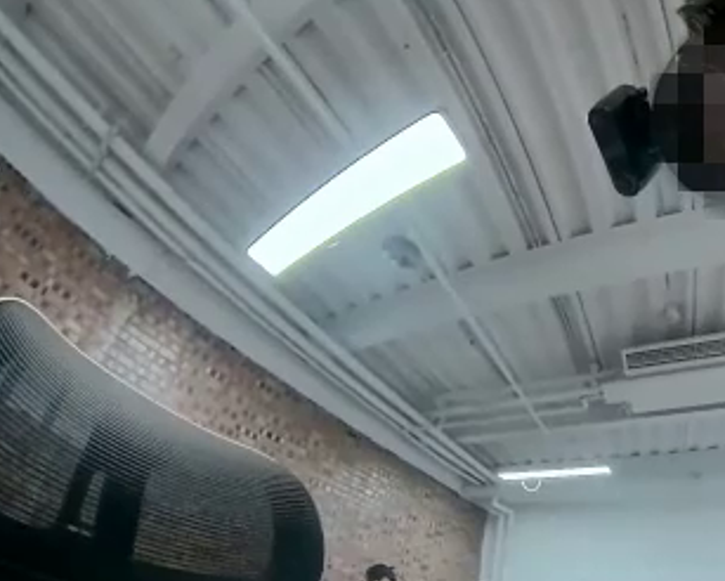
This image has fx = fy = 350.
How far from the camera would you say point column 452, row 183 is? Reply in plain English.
Point column 452, row 183 appears at a camera distance of 191 cm.
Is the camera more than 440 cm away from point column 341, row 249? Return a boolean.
False
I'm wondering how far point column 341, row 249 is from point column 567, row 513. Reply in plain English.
In the real scene, point column 567, row 513 and point column 341, row 249 are separated by 361 cm, point to point.
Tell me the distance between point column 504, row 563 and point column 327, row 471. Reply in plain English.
The Euclidean distance from point column 504, row 563 to point column 327, row 471 measures 255 cm.
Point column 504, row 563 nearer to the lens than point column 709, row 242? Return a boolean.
False
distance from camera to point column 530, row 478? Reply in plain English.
Seen from the camera, point column 530, row 478 lies at a depth of 327 cm.
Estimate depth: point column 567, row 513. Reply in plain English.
The photo places point column 567, row 513 at a depth of 295 cm.
